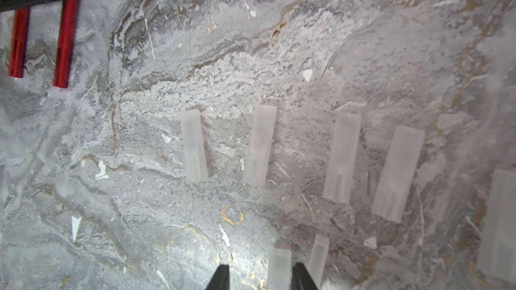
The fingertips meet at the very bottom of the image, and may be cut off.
my fingertips and the translucent protective cap seen at (279,285), less than 0.07 m apart?
A) No
B) Yes
B)
